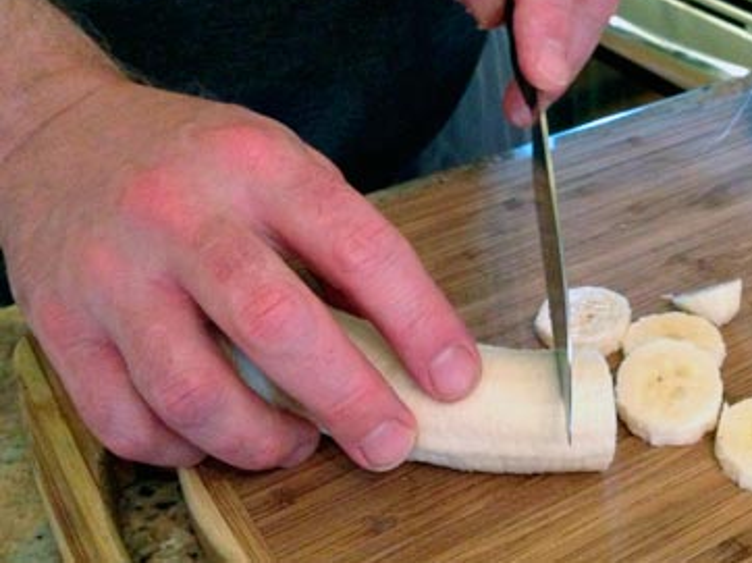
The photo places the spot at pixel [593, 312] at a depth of 0.527 m.
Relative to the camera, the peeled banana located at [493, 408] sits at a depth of 0.472 m.
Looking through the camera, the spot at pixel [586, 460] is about 0.473 m away.
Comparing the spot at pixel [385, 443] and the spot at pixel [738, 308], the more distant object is the spot at pixel [738, 308].
